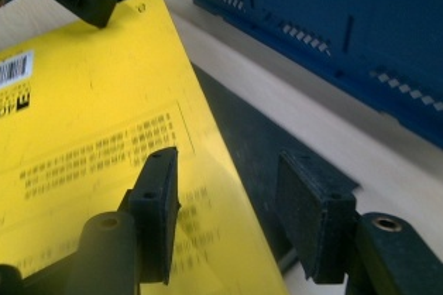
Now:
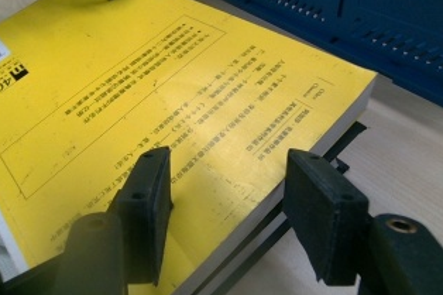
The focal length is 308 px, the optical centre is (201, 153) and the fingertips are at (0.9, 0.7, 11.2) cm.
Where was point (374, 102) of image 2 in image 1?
[378, 145]
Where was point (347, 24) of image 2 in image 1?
[353, 61]
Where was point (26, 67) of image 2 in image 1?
[30, 98]
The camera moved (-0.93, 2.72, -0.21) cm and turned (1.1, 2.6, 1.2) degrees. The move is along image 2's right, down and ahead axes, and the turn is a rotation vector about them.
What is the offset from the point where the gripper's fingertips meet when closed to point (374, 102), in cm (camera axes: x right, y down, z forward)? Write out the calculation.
Same point in image 1: (378, 145)
Lens distortion: small
Without the rotation = (378, 145) rotated by (-1.1, -2.6, -1.2) degrees = (360, 148)
Disparity in y = 148 - 102 = 46 px
Pixels from centre = 148 - 153 = -5 px
Depth = (focal length · move down - pixels from centre · move ahead) / disparity = (308 · 2.72 - (-5) · (-0.21)) / 46 = (837.76 - 1.05) / 46 = 836.71 / 46 = 18.2 cm
Right of the camera = (x - centre x) · depth / focal length = (374 - 201) · 18.2 / 308 = 10.2 cm
Down from the camera = (y - centre y) · depth / focal length = (102 - 153) · 18.2 / 308 = -3.0 cm
From the fingertips = (right, down, depth) - fingertips = (10.2, -3.0, 18.2) - (0.9, 0.7, 11.2) = (9.3, -3.7, 7.0) cm
Would closing now pinch that exact spot? no
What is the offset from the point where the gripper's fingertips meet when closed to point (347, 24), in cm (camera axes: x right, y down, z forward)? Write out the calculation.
Same point in image 1: (353, 61)
Lens distortion: small
Without the rotation = (353, 61) rotated by (-1.1, -2.6, -1.2) degrees = (333, 66)
Disparity in y = 66 - 24 = 42 px
Pixels from centre = 66 - 153 = -87 px
Depth = (focal length · move down - pixels from centre · move ahead) / disparity = (308 · 2.72 - (-87) · (-0.21)) / 42 = (837.76 - 18.27) / 42 = 819.49 / 42 = 19.5 cm
Right of the camera ≈ 9.4 cm
Down from the camera ≈ -8.2 cm
From the fingertips = (right, down, depth) - fingertips = (9.4, -8.2, 19.5) - (0.9, 0.7, 11.2) = (8.5, -8.9, 8.3) cm
Would closing now pinch that exact spot? no
